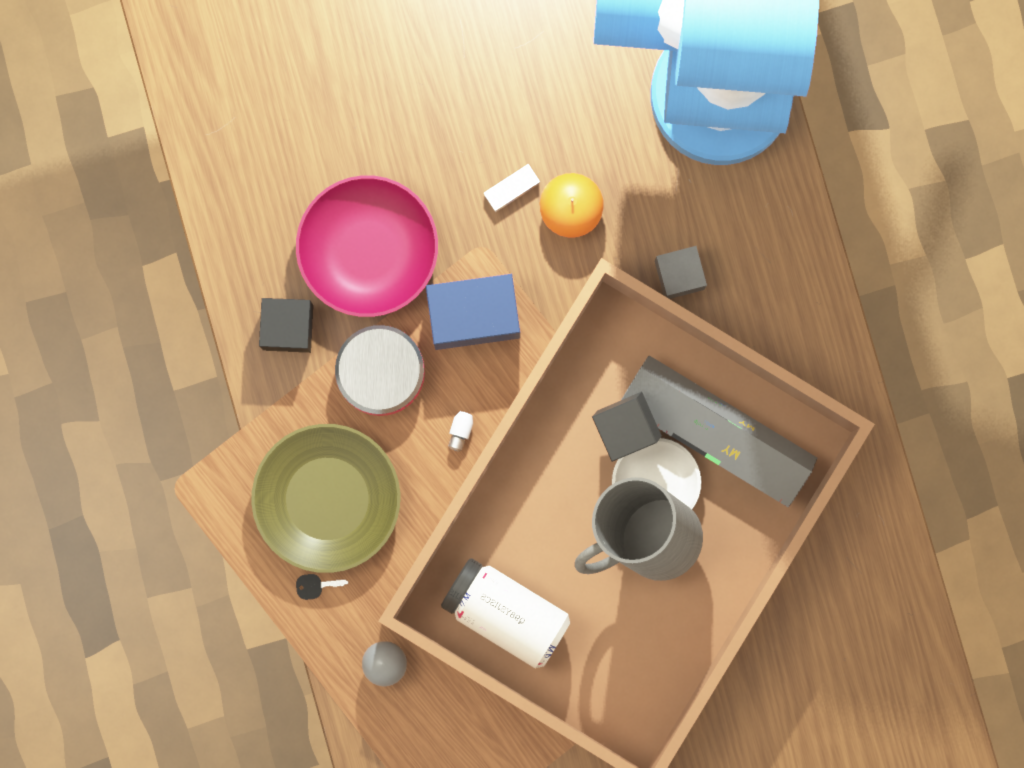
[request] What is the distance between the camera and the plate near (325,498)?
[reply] 9.1 ft.
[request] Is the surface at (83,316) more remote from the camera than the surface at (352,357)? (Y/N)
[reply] Y.
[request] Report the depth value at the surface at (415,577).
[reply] 8.8 ft.
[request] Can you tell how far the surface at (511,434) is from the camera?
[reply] 9.1 ft.
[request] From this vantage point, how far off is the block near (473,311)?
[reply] 8.9 ft.
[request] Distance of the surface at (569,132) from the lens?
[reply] 9.2 ft.
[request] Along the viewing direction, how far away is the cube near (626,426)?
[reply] 8.8 ft.
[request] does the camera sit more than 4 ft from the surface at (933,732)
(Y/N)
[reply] Y.
